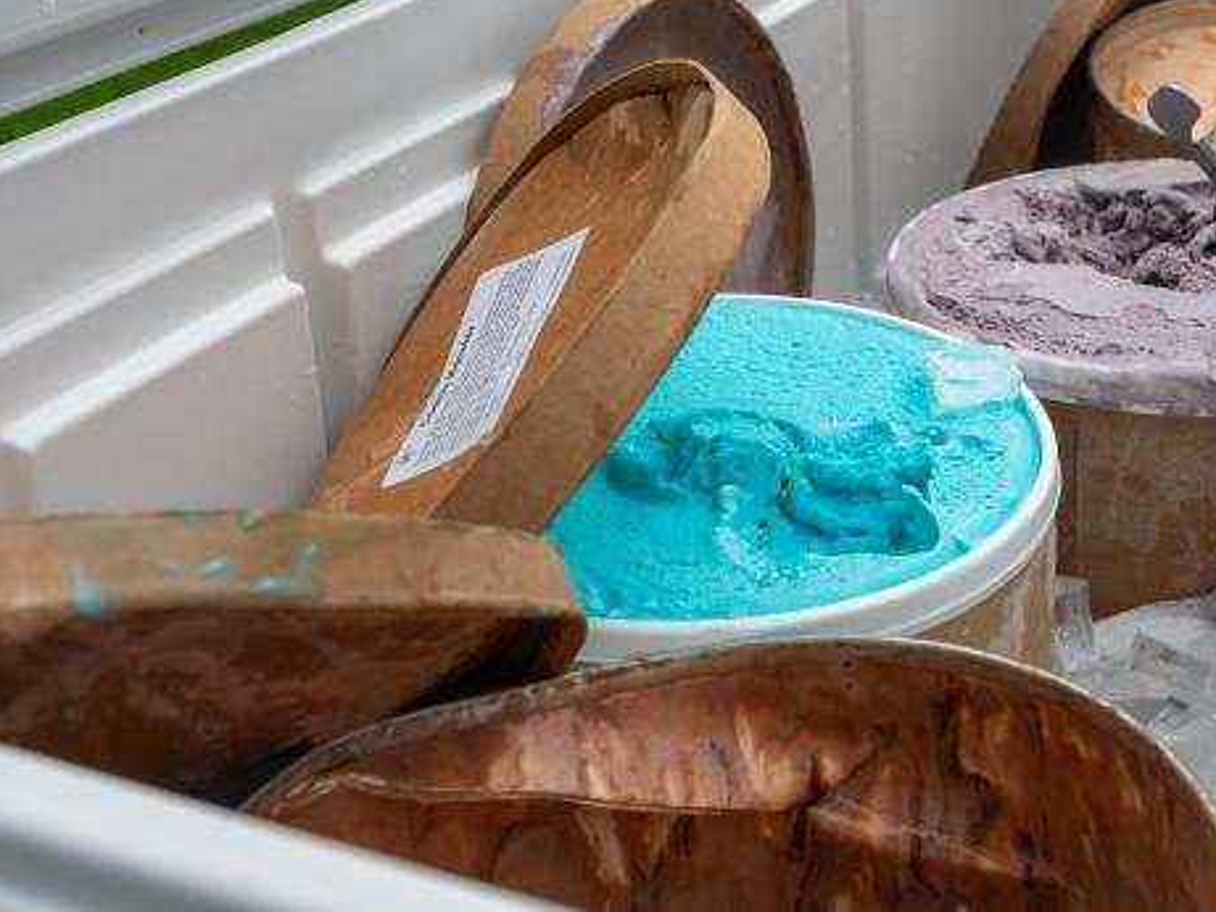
The 3D distance between the cardboard tub lid at pixel (557,304) and the ice cream tub at pixel (1212,362) comes to 28.1 cm.
The depth of the cardboard tub lid at pixel (557,304) is 104.0 cm.
Along the camera's viewing axis, the ice cream tub at pixel (1212,362) is 116.2 cm out.
